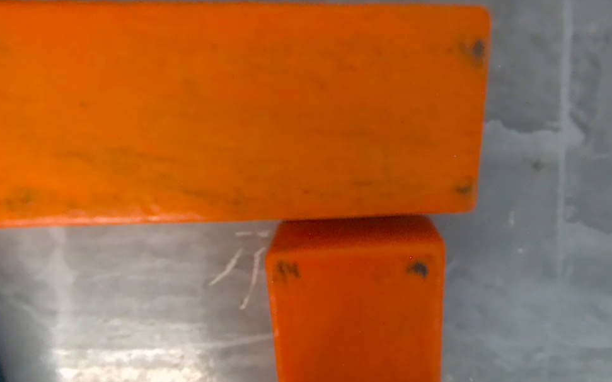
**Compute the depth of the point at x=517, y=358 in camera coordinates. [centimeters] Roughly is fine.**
about 9cm

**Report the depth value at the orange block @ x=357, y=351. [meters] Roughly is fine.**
about 0.07m

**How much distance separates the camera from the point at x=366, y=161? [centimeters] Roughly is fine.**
about 6cm

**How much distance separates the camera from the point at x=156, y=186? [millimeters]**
about 67mm

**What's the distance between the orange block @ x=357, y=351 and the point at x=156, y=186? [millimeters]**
about 40mm

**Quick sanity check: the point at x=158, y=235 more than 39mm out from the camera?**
yes

